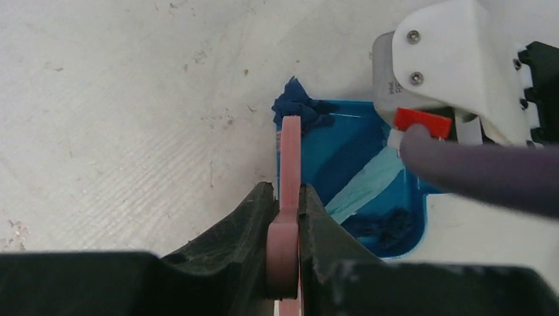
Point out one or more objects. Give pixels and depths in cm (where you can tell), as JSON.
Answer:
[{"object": "pink brush", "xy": [290, 161]}, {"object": "strip", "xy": [362, 186], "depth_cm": 28.6}]

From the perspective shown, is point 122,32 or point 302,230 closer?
point 302,230

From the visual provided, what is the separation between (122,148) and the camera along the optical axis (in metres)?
0.269

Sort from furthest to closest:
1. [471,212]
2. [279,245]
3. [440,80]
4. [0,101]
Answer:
[471,212] → [0,101] → [440,80] → [279,245]

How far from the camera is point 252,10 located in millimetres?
289

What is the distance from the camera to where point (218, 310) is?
0.054 meters

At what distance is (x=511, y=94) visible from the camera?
5.78 inches

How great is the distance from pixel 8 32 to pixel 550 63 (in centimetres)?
33.5

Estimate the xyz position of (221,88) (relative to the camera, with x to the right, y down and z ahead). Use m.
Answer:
(-0.044, -0.053, 0.283)

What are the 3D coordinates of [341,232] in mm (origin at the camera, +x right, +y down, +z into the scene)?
(16, 19, 92)

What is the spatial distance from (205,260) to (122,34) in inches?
9.81

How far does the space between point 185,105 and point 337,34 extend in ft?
0.446

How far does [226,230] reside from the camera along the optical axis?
0.094 meters

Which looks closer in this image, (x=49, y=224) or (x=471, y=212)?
(x=49, y=224)

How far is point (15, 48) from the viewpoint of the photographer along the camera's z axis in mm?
260

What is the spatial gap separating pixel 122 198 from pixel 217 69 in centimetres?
11.7

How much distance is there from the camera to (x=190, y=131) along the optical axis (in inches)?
10.93

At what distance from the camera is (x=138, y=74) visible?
273 millimetres
